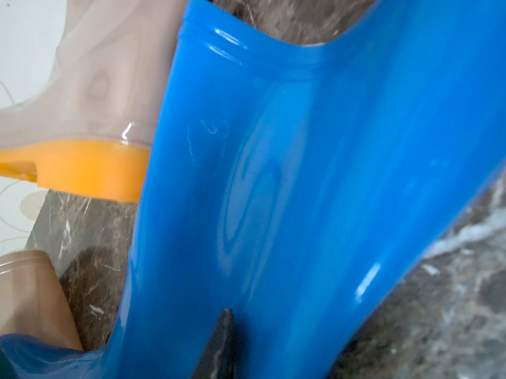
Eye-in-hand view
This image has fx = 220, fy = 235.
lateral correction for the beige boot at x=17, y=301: left
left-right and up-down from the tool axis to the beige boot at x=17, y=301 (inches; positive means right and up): [-8.7, -3.3]
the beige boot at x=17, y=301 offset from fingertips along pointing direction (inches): 3.0
